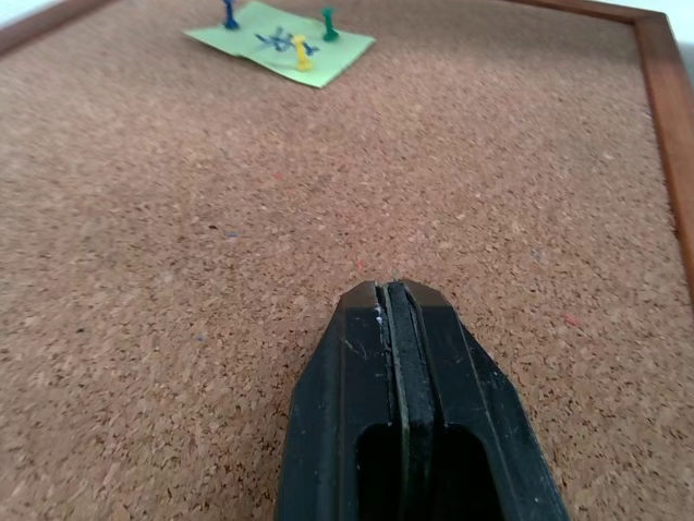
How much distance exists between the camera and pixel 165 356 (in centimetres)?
9.8

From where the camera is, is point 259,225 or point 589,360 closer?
point 589,360

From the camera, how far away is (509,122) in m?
0.17

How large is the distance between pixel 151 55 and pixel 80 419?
161 millimetres

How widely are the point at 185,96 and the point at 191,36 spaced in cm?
5.2

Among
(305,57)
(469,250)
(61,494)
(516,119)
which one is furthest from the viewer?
(305,57)

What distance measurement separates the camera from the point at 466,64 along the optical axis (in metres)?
0.20

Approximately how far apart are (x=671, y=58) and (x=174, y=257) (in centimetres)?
24.6

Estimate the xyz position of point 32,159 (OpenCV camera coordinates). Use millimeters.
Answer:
(-103, -33, 139)

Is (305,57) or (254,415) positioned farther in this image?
(305,57)

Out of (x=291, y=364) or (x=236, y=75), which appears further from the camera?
(x=236, y=75)

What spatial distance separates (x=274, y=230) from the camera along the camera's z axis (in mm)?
124

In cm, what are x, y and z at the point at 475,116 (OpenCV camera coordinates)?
(5.0, -5.7, 16.8)

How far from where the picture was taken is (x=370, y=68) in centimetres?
18.9

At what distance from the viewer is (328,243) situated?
12.2 centimetres

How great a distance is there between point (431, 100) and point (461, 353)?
13.2 cm

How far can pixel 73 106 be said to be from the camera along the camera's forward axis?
6.27 inches

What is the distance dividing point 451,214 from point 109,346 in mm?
99

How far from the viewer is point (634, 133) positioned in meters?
0.17

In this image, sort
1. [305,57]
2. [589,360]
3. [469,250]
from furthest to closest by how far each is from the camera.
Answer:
[305,57] > [469,250] > [589,360]

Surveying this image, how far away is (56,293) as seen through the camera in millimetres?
107

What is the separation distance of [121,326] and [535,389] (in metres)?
0.10

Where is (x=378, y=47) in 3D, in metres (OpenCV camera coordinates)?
(0.015, -0.101, 0.202)
